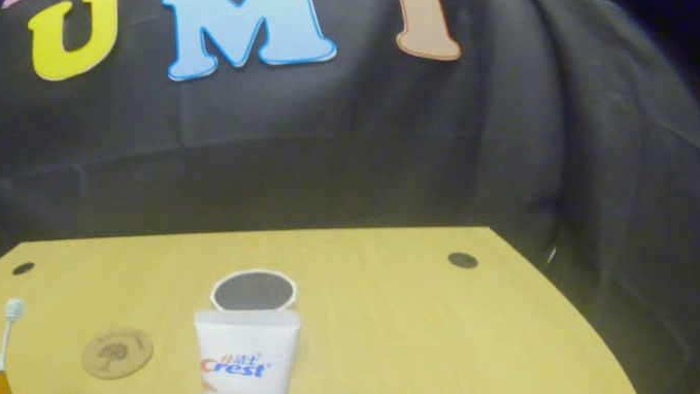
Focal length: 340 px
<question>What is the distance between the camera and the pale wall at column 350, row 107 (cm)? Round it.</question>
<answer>Not found.</answer>
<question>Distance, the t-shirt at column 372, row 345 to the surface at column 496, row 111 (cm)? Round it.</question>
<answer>Not in view.</answer>
